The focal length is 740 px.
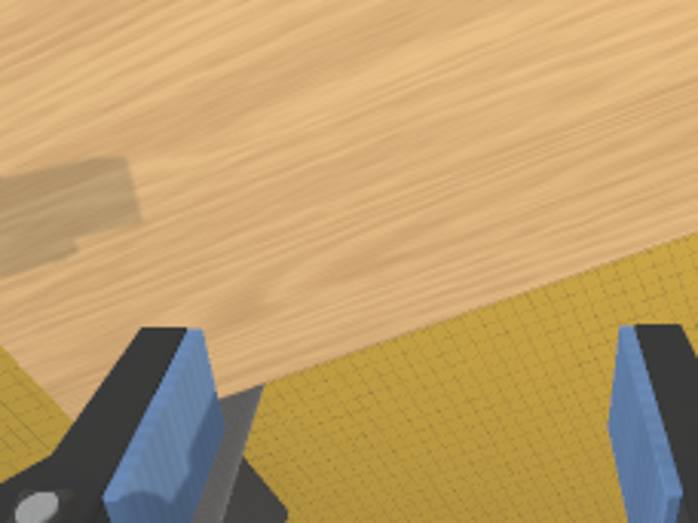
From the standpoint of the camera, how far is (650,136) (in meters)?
0.24

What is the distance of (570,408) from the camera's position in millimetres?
1465

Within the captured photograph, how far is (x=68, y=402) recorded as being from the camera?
13.52 inches

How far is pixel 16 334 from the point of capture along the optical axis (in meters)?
0.32

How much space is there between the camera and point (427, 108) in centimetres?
24.5
